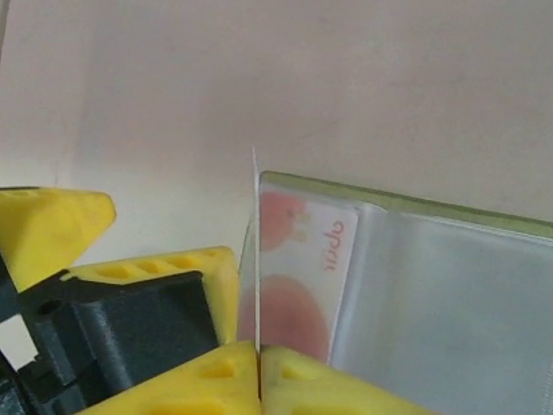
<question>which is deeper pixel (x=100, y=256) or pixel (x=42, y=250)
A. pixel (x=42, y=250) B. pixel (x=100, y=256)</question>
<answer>B</answer>
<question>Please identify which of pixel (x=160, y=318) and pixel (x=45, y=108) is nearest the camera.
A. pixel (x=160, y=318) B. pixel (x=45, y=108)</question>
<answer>A</answer>
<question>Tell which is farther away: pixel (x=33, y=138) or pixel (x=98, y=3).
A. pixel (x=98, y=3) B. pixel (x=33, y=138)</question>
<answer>B</answer>
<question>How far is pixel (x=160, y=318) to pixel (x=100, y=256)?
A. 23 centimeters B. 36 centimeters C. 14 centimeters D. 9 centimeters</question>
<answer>A</answer>
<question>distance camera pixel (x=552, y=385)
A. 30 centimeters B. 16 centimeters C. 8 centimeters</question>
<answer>B</answer>
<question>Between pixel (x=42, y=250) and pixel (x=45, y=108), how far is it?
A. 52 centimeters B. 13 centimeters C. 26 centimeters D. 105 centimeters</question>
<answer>C</answer>
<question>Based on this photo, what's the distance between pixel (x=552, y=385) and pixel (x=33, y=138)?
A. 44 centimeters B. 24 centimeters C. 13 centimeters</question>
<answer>A</answer>
